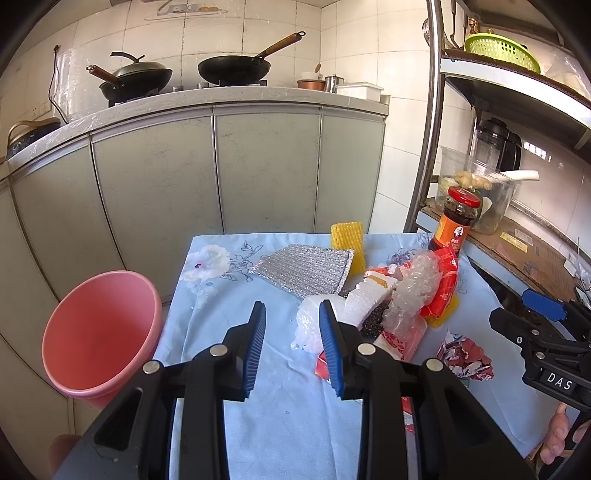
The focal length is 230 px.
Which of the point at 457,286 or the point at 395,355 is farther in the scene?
the point at 457,286

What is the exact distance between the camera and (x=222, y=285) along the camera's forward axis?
11.45 inches

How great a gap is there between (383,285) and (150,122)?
69.1 cm

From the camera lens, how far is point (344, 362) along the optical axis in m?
0.072

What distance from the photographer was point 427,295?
18.5cm

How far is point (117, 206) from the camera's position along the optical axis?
1.775 feet

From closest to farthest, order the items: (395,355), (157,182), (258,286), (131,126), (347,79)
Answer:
(395,355)
(258,286)
(131,126)
(157,182)
(347,79)

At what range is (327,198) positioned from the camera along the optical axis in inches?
37.59

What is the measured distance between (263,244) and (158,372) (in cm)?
31.6

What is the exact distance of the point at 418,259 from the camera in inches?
8.23

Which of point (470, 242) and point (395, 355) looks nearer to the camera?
point (395, 355)

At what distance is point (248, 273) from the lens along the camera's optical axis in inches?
12.61

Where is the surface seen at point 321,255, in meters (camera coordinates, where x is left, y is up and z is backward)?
(-0.038, -0.007, -0.314)

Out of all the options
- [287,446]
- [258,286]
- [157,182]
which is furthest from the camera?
[157,182]

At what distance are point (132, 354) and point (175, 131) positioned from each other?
59.3cm

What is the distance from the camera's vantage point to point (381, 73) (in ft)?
2.562

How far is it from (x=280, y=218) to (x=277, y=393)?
75.3 cm

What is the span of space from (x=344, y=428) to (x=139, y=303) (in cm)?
33.9

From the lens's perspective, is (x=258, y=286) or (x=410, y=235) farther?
(x=410, y=235)

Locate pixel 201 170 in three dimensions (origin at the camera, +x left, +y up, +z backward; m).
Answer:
(0.291, 0.253, -0.640)

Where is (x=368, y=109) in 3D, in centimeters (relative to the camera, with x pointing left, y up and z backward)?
(-31.7, 60.3, -79.5)

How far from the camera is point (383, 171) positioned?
1008mm

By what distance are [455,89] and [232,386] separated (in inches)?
28.94
